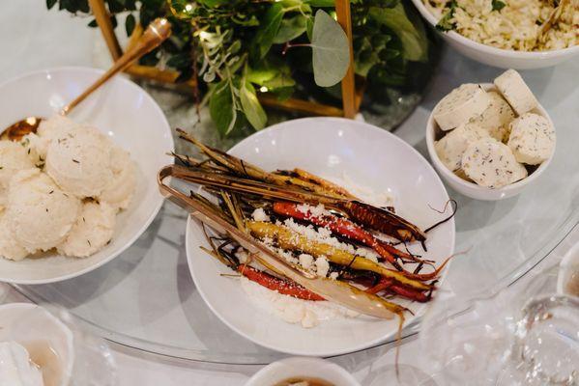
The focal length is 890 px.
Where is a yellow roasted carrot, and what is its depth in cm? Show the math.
Pixel: (327, 252)
Endpoints: (247, 223), (429, 289)
Span in pixels = √((429 - 247)² + (289 - 223)²) = 194 px
Real span ≈ 18.4 cm
Depth = focal length × real span / span in pixels = 890 × 18.4 / 194 = 84.4 cm
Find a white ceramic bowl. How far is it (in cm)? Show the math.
Pixel: (327, 160)
Endpoints: (246, 336), (392, 135)
Span in pixels = √((392 - 246)² + (336 - 135)²) = 248 px
Real span ≈ 25.0 cm
Depth = focal length × real span / span in pixels = 890 × 25.0 / 248 = 89.7 cm
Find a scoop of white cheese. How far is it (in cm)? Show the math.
Pixel: (40, 210)
Endpoints: (24, 170), (52, 247)
Span in pixels = √((52 - 24)² + (247 - 170)²) = 82 px
Real span ≈ 7.8 cm
Depth = focal length × real span / span in pixels = 890 × 7.8 / 82 = 84.7 cm
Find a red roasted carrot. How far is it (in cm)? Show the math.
Pixel: (357, 236)
Endpoints: (277, 202), (438, 273)
Span in pixels = √((438 - 277)² + (273 - 202)²) = 176 px
Real span ≈ 16.8 cm
Depth = focal length × real span / span in pixels = 890 × 16.8 / 176 = 85.0 cm
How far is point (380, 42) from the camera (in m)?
0.93
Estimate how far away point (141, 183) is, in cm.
93.9
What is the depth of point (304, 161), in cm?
93.2
